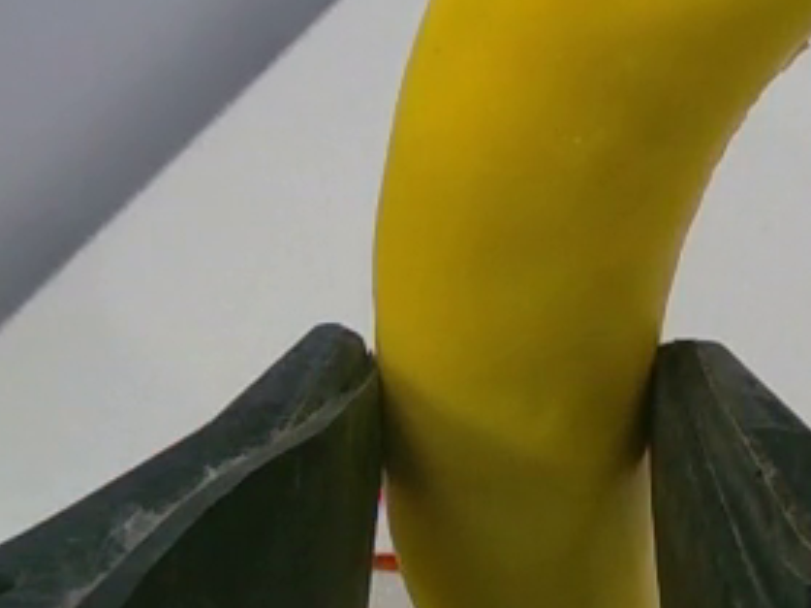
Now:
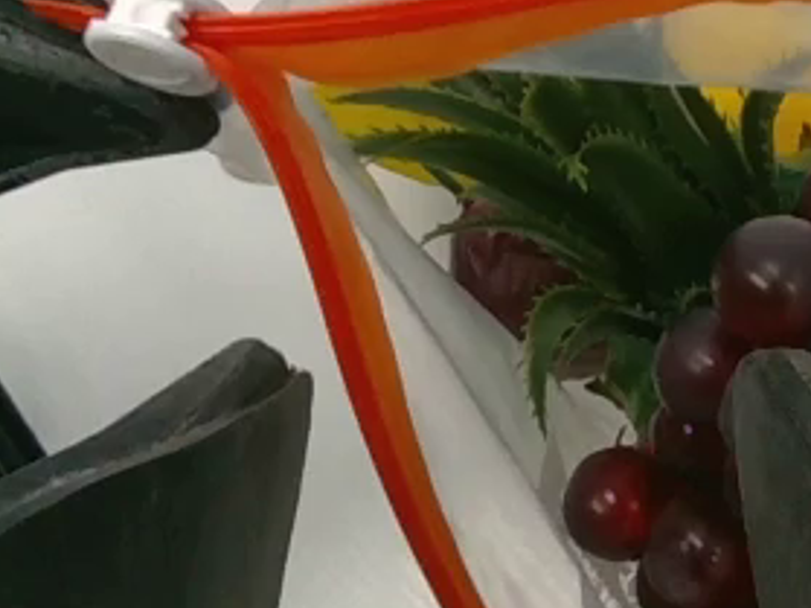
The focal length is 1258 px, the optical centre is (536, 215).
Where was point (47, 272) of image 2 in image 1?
out of view
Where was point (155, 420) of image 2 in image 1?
on the gripper
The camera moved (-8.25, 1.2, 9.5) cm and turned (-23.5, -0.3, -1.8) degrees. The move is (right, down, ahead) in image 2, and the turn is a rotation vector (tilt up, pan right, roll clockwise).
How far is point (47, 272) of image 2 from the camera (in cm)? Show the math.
Match in image 1: out of view, so can't triangulate
Depth by eye ≈ 48.3 cm
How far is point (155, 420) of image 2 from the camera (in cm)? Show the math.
Match in image 1: it moves with the camera, so can't triangulate
Depth by eye ≈ 11.1 cm
